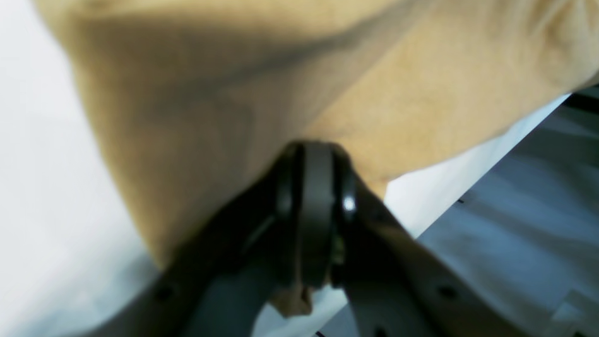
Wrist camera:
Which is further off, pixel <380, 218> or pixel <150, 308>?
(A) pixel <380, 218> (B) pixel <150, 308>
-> (A) pixel <380, 218>
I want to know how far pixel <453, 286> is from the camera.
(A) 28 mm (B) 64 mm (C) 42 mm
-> (B) 64 mm
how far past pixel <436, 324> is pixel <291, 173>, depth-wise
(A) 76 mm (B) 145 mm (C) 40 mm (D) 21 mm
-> (C) 40 mm
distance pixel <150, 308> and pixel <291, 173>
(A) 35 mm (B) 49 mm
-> (B) 49 mm
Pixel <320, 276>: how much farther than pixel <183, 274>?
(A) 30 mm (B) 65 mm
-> (A) 30 mm
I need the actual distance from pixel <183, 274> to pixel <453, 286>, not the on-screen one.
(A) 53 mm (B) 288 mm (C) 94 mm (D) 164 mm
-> (A) 53 mm
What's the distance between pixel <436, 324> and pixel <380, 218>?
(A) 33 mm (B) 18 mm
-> (A) 33 mm
